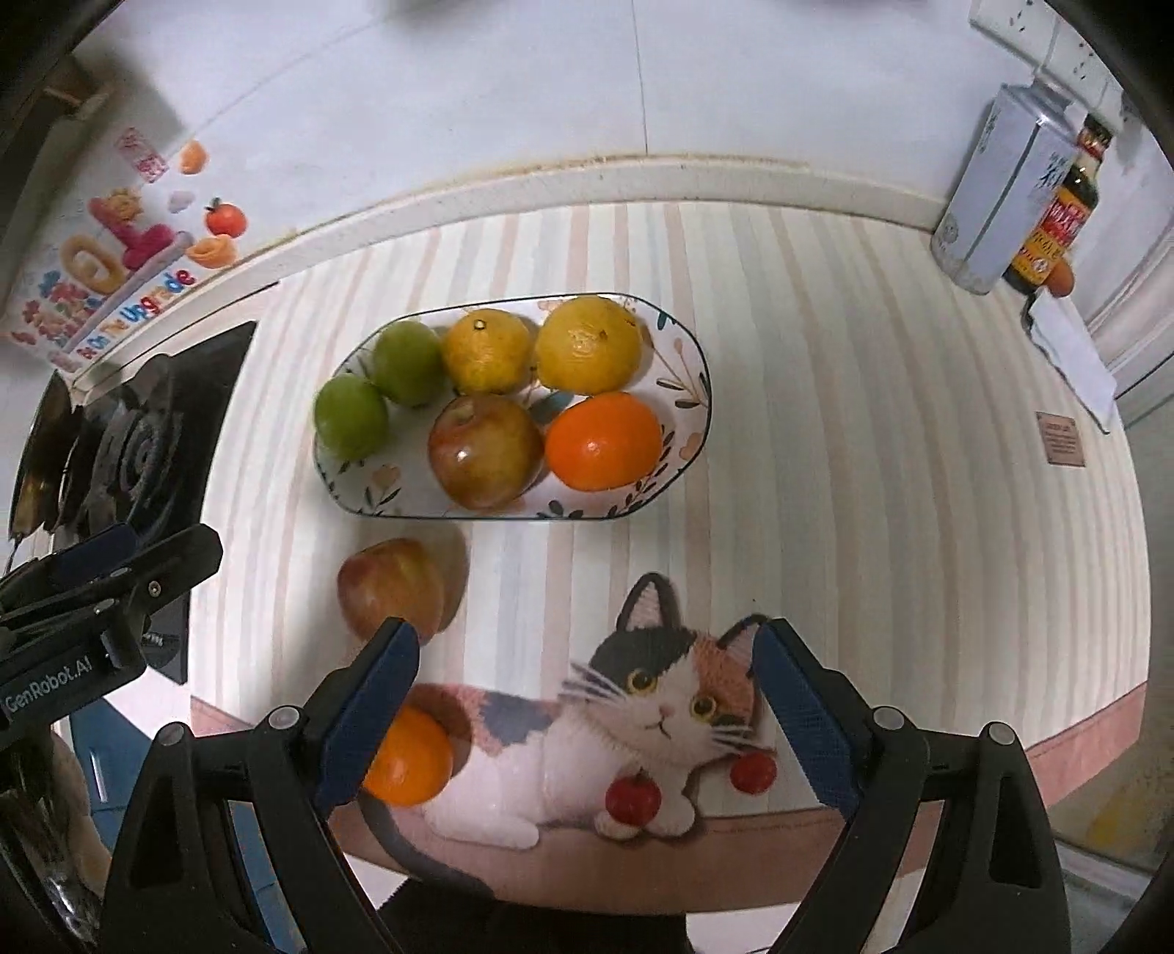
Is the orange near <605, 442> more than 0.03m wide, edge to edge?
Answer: yes
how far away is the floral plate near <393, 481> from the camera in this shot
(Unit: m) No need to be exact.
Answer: 0.29m
